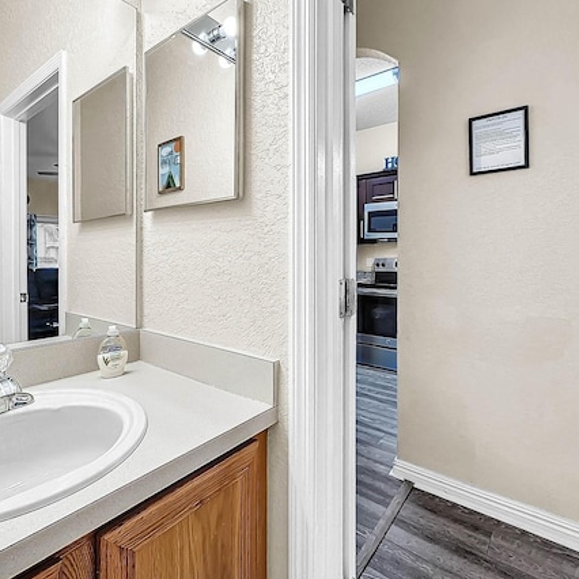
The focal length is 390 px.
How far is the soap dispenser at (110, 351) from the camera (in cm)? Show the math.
Edges: (112, 325), (112, 378)
True size ~ 15.2 cm
Size in the image = 378 - 325 = 53 px
Depth = focal length * true size / size in the image = 390 * 15.2 / 53 = 111.8 cm
